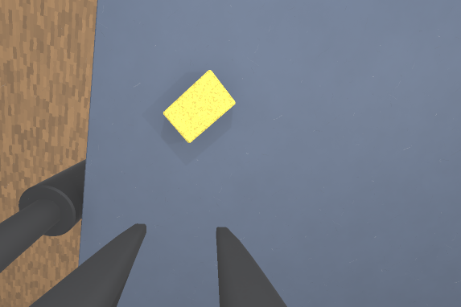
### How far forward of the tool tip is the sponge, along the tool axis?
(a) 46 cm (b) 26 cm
(b) 26 cm

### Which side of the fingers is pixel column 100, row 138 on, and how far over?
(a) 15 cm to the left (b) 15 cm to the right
(a) 15 cm to the left

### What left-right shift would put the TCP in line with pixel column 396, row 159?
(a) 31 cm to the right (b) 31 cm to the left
(a) 31 cm to the right

